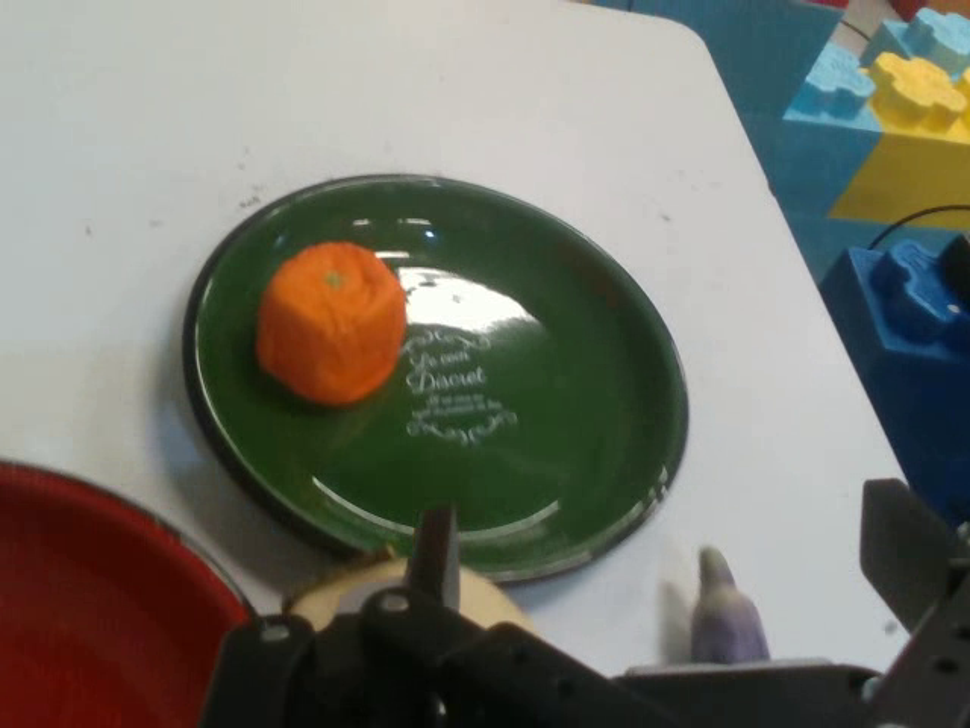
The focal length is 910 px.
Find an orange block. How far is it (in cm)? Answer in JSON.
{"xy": [329, 323], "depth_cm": 37.8}
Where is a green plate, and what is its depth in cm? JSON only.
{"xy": [605, 457], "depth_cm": 42.8}
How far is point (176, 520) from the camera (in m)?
0.36
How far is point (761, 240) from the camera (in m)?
0.57
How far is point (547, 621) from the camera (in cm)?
37.0
